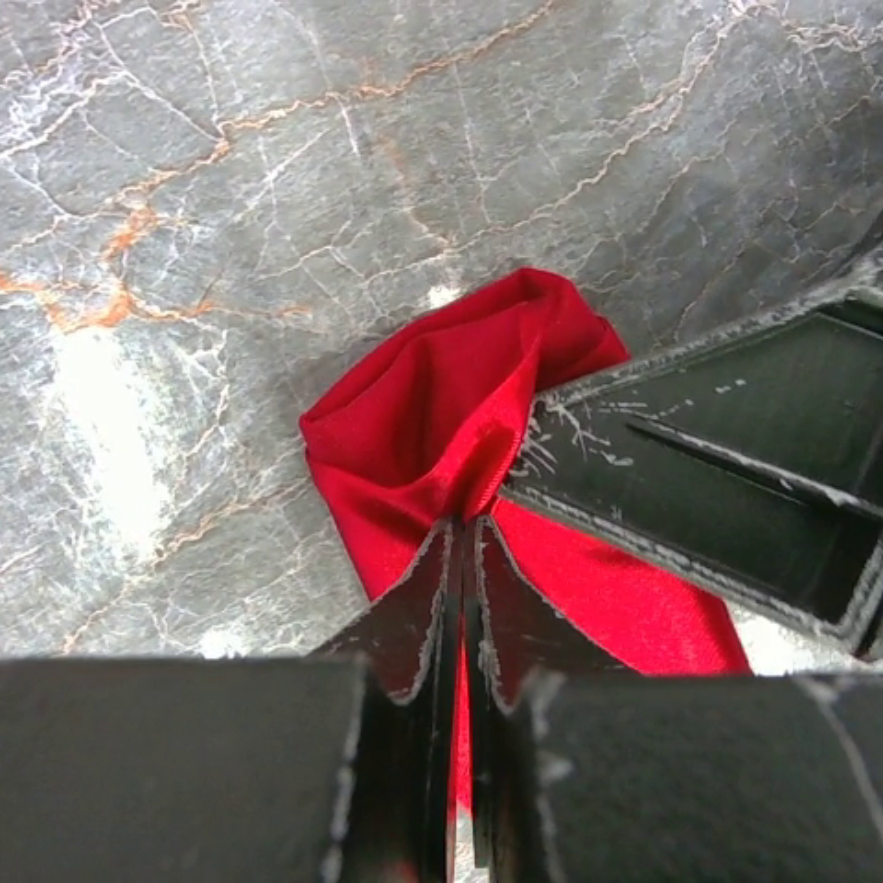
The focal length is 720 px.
fingertips to the red cloth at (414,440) under 2 inches? Reply YES or NO.
YES
